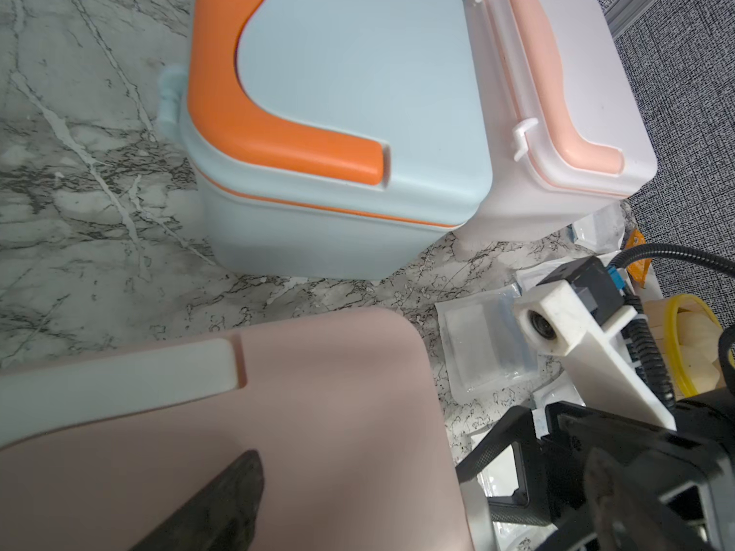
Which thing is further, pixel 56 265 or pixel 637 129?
pixel 637 129

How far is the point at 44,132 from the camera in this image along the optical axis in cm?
24.8

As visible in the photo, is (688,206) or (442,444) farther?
(688,206)

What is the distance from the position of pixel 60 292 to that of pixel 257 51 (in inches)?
7.39

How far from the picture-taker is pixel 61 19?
0.892 ft

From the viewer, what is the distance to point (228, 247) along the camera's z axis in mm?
219

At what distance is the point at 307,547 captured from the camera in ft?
0.307

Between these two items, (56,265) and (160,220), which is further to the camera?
(160,220)

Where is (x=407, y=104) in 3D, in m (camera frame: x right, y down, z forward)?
(0.021, -0.080, 0.163)

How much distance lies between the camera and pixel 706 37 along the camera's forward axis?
46.9 centimetres

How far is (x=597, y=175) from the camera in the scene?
0.785 feet

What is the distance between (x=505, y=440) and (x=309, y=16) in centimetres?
23.1

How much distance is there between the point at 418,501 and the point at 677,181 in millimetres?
726

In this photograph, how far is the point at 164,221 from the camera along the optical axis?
10.11 inches

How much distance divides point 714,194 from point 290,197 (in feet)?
2.327

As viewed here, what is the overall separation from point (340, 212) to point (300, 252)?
64mm

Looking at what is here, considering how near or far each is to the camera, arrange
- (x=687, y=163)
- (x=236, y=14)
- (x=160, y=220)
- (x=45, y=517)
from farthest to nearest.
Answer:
1. (x=687, y=163)
2. (x=160, y=220)
3. (x=236, y=14)
4. (x=45, y=517)

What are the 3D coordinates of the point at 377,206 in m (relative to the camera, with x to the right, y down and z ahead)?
(0.006, -0.032, 0.164)

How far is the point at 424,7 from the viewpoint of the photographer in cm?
18.8

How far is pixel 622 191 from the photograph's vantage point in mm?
269

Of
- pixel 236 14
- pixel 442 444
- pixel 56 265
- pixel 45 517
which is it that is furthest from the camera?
pixel 56 265

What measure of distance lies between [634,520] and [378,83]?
17.6cm

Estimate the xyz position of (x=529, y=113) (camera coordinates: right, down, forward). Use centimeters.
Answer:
(12.5, -11.7, 23.6)
